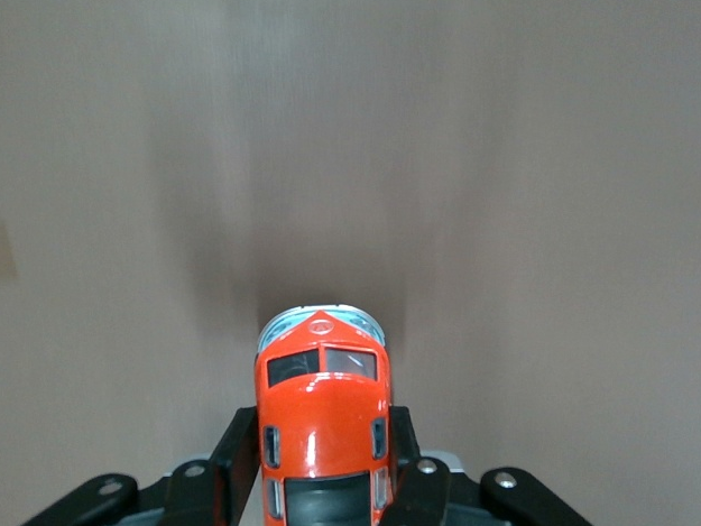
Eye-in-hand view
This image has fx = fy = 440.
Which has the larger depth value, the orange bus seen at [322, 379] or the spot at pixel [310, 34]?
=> the spot at pixel [310, 34]
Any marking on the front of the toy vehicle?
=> Yes, there's a small round emblem on its front, below the split windshield.
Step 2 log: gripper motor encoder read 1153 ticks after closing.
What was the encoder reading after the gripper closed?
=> 1153 ticks
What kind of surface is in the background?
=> It's a plain, smooth greyish-beige surface with soft shadows on it.
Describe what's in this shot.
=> A shiny orange toy van with a pale blue front end is between black gripper fingers, against a plain greyish surface.
